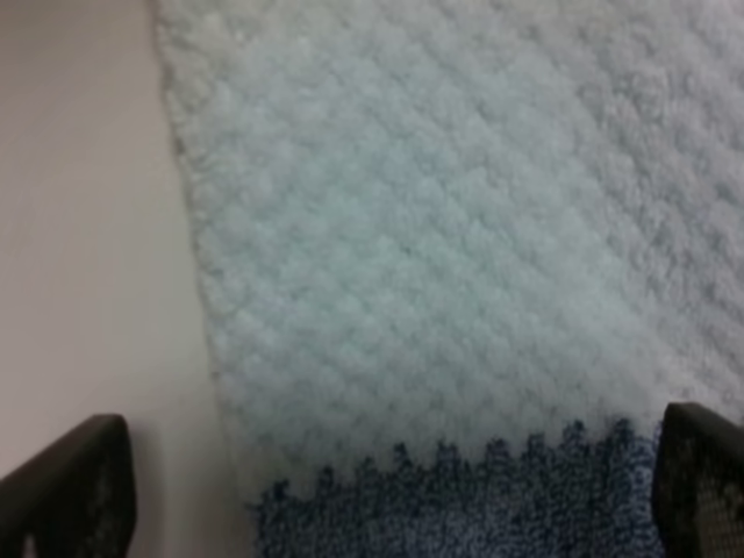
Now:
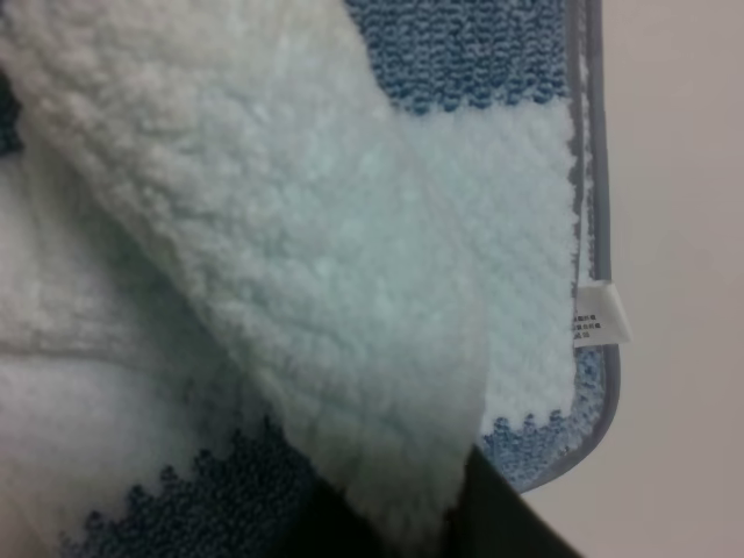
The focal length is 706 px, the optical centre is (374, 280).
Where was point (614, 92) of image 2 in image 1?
out of view
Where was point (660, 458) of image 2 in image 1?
out of view
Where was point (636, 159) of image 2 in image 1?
out of view
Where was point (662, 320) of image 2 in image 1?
out of view
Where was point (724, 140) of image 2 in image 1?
out of view
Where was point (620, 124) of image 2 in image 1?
out of view
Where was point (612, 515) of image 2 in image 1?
out of view
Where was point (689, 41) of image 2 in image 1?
out of view
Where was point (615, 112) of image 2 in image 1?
out of view
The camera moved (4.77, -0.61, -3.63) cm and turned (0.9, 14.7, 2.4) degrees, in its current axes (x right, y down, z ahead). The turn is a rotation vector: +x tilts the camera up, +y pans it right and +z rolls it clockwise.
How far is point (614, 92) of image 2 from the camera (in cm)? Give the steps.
Same point in image 1: out of view, so can't triangulate
Depth by eye ≈ 19.2 cm
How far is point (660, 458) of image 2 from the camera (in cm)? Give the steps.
Same point in image 1: out of view, so can't triangulate
Depth by eye ≈ 25.2 cm
